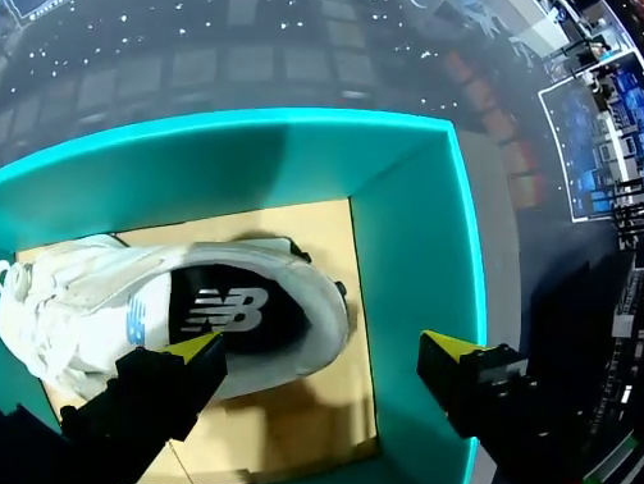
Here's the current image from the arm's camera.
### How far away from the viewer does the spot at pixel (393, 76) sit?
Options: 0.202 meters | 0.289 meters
0.289 meters

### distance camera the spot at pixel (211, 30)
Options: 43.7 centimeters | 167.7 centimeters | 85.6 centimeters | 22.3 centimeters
22.3 centimeters

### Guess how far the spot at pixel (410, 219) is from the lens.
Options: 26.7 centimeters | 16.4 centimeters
16.4 centimeters

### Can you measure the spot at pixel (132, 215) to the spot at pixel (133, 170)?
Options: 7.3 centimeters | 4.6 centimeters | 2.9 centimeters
7.3 centimeters

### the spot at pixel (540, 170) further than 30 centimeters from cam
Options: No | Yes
Yes

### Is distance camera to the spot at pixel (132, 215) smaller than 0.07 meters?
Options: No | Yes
No

